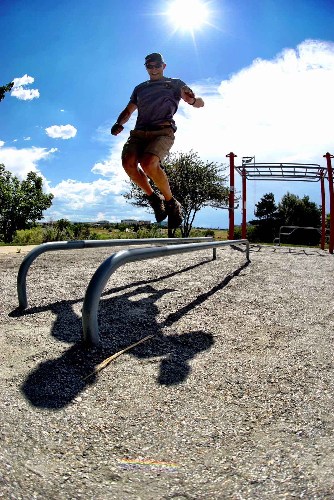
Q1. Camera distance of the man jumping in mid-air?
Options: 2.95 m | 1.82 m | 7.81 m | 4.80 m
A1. 2.95 m

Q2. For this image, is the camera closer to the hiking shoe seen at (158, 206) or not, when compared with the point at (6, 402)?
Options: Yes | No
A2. No

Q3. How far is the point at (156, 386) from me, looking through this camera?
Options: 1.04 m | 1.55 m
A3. 1.55 m

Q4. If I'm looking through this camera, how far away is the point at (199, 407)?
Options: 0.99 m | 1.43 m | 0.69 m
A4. 1.43 m

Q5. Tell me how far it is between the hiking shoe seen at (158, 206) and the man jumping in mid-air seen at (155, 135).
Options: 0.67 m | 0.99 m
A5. 0.67 m

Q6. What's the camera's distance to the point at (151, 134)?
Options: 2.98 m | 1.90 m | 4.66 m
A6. 2.98 m

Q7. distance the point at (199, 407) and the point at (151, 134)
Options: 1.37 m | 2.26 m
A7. 2.26 m

